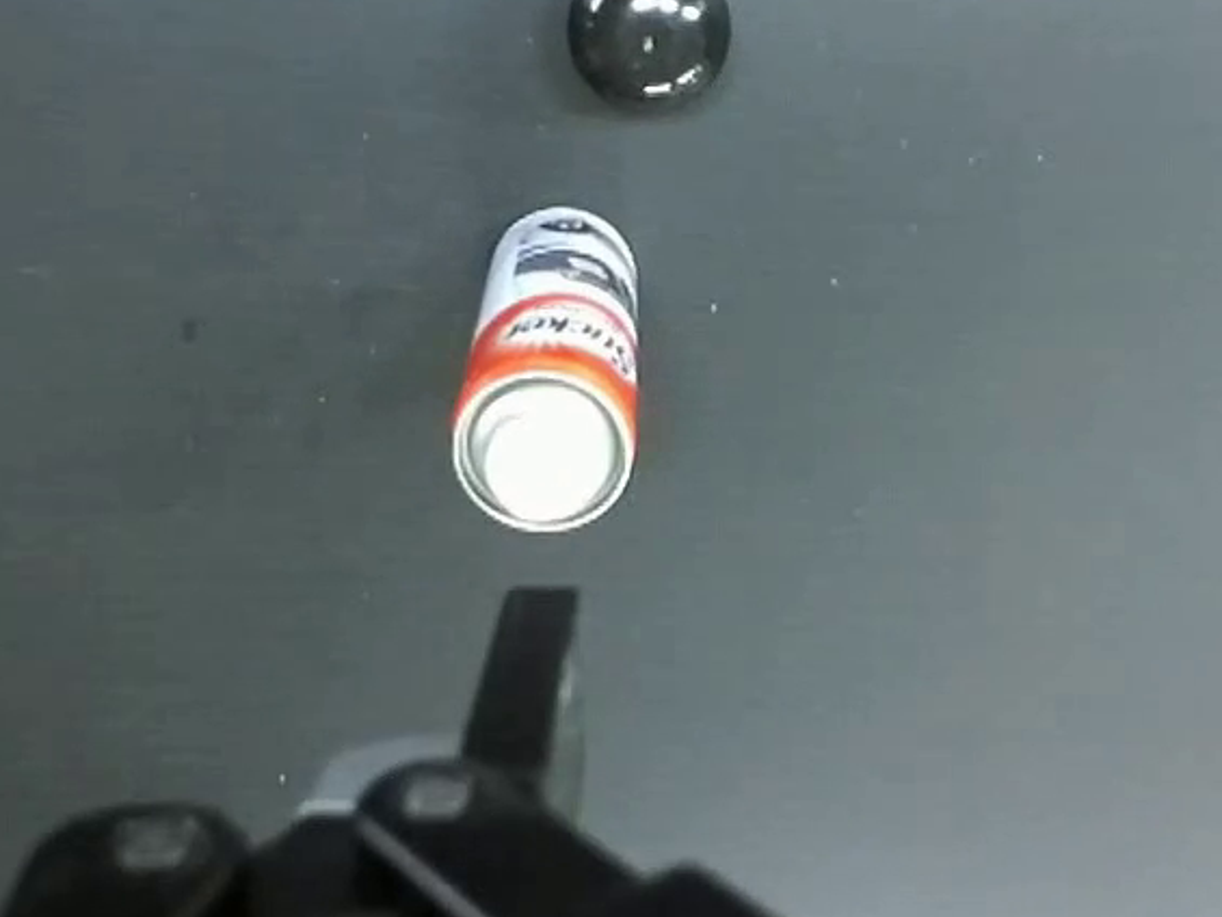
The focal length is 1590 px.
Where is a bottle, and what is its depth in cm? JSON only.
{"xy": [556, 340], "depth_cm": 46.0}
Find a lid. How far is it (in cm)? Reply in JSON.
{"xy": [649, 27], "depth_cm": 49.3}
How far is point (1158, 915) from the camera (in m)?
0.746
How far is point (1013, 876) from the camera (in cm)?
72.9
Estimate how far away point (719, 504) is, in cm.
62.7
